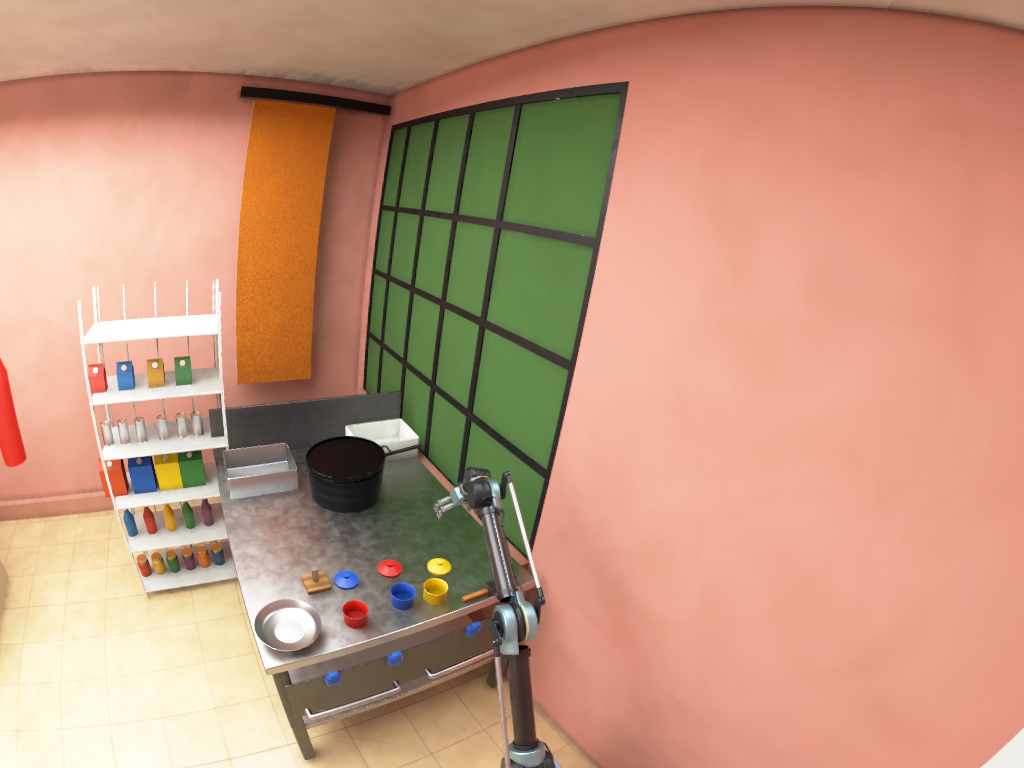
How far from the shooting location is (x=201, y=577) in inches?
88.31

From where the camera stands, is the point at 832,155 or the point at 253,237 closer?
the point at 832,155

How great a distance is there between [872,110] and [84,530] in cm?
454.3

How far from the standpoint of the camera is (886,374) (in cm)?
85.2

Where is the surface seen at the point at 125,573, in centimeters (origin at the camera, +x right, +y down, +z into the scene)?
(-246.2, 120.7, 209.3)

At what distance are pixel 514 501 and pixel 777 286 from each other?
0.995 m

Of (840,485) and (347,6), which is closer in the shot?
(840,485)

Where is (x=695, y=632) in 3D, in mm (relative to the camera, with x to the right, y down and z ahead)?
(607, 822, 1317)

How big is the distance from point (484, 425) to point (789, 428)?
4.660 ft

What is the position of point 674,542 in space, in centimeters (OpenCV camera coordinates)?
(52.2, 50.9, 138.6)

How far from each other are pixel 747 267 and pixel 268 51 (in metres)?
2.530

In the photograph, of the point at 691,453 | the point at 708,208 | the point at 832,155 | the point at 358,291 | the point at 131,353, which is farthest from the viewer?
the point at 358,291

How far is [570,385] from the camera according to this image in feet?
5.638

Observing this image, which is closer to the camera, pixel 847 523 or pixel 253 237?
pixel 847 523

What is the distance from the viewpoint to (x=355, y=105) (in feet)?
8.801

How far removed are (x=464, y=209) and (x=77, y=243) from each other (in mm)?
2509

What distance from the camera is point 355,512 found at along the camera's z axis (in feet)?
6.750

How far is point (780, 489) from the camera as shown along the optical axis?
1.095 meters

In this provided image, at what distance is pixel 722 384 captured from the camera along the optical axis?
4.025ft

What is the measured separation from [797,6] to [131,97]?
3.368m

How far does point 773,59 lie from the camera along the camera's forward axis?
934mm

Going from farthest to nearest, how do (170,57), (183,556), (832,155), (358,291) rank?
(358,291) > (183,556) > (170,57) > (832,155)

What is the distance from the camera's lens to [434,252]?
8.148ft
